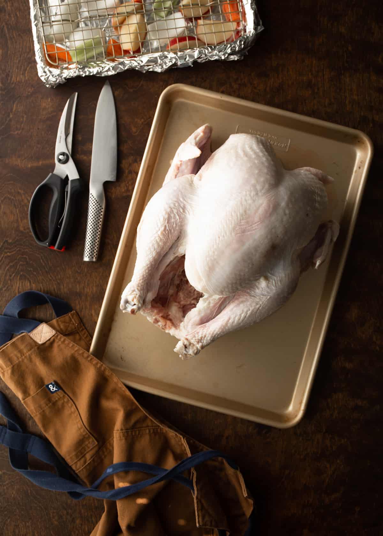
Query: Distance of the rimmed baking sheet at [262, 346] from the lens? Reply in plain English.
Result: The distance from the camera to the rimmed baking sheet at [262, 346] is 82.9 cm.
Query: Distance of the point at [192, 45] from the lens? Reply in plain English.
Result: The distance from the camera to the point at [192, 45] is 81.0 cm.
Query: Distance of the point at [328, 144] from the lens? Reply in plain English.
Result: The distance from the camera to the point at [328, 144] is 82.7 cm.
